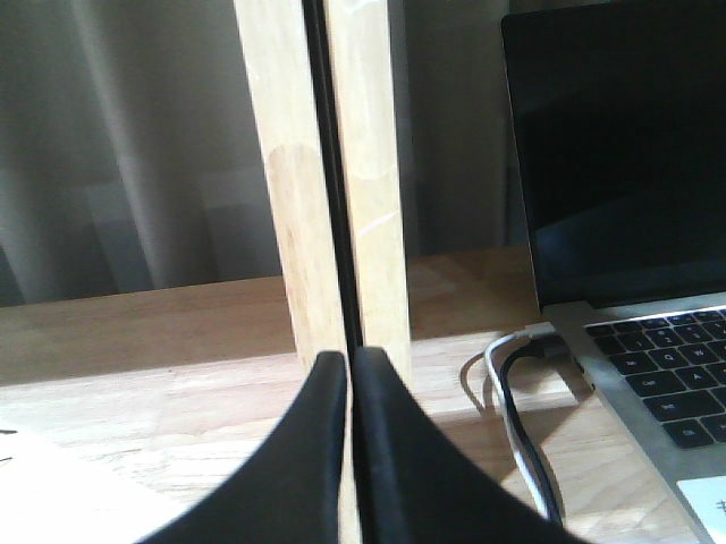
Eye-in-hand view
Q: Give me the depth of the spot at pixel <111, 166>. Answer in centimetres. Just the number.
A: 56.1
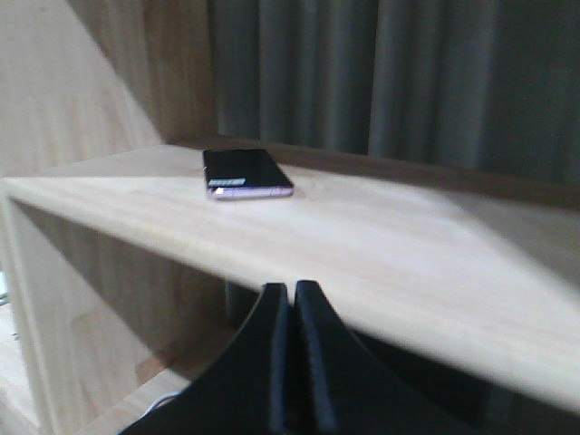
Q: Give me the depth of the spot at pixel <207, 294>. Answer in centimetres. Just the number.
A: 69.8
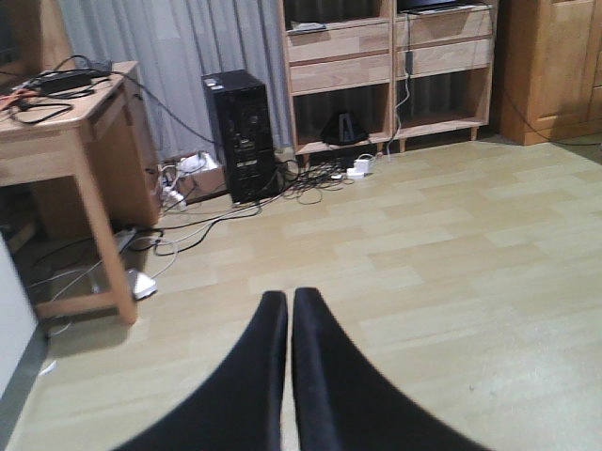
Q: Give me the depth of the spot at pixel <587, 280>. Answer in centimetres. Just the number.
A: 155.6
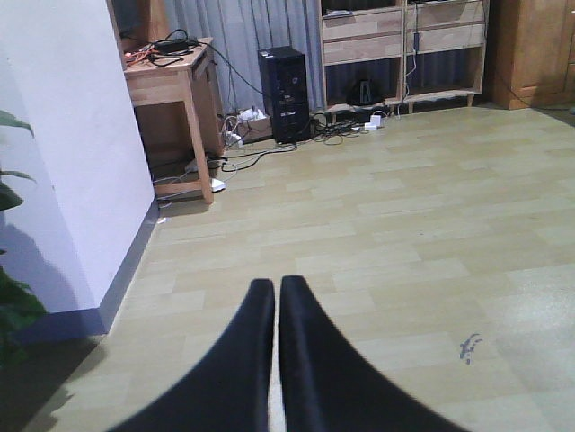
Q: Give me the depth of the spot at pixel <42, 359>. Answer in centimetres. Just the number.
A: 144.0
